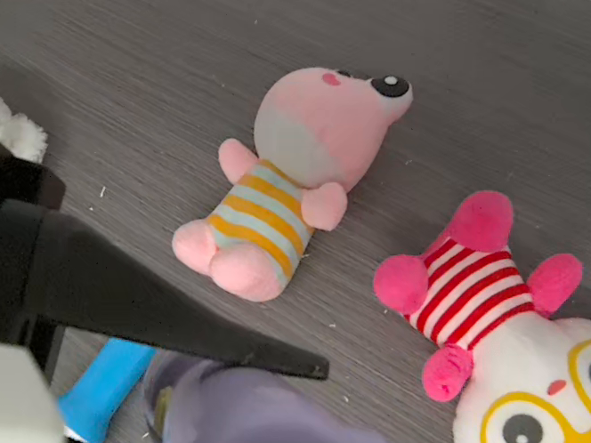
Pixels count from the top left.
estimated depth of the surface at column 37, row 195: 13.9 cm.
farther item, the surface at column 272, row 386 vs the surface at column 412, row 70: The surface at column 412, row 70.
direct distance the surface at column 256, row 334–the surface at column 412, row 70: 44.9 cm.
more distant of the surface at column 95, row 34 / the surface at column 290, row 441: The surface at column 95, row 34.
depth to the surface at column 256, row 334: 14.5 cm.
Euclidean distance the surface at column 272, row 386 to the surface at column 290, row 441: 2.2 cm.
measured depth of the surface at column 186, row 29: 59.8 cm.
